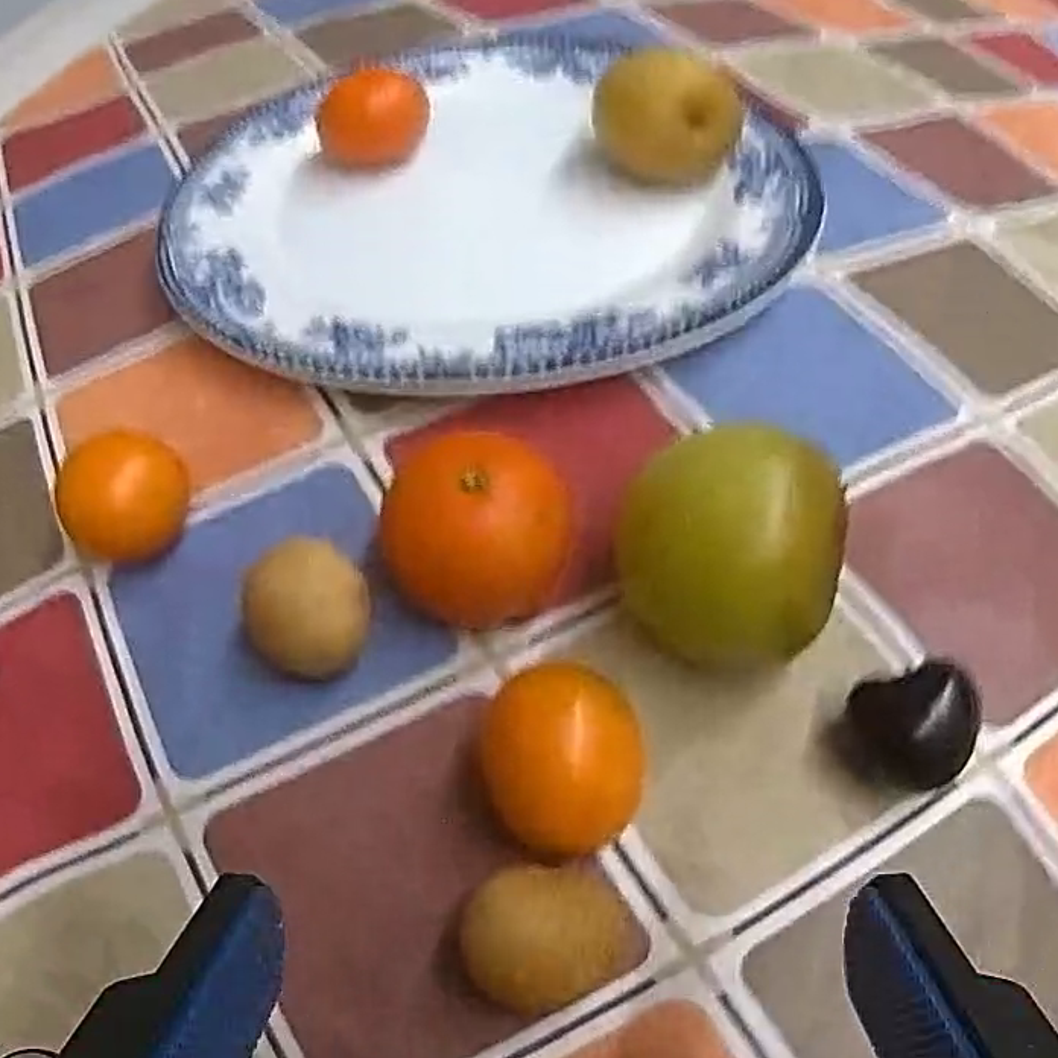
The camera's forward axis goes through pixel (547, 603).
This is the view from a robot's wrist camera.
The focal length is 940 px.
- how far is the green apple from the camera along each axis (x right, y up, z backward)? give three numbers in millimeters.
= (30, 16, -168)
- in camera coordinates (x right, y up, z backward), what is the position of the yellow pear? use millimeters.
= (32, 163, -262)
